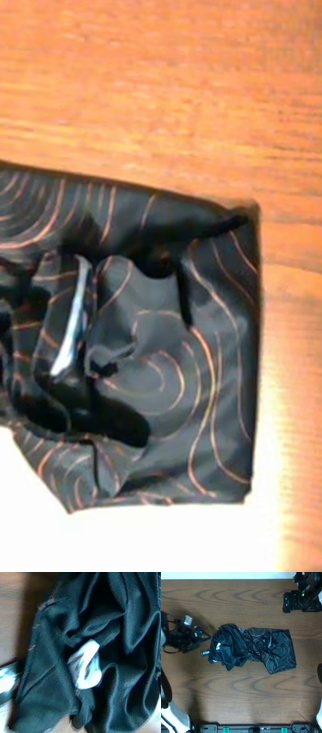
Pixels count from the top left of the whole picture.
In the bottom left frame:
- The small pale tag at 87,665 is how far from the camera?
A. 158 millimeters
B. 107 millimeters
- A
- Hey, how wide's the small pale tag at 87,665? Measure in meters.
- 0.024 meters
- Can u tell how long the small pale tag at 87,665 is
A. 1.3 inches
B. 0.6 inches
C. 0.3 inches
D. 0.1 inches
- A
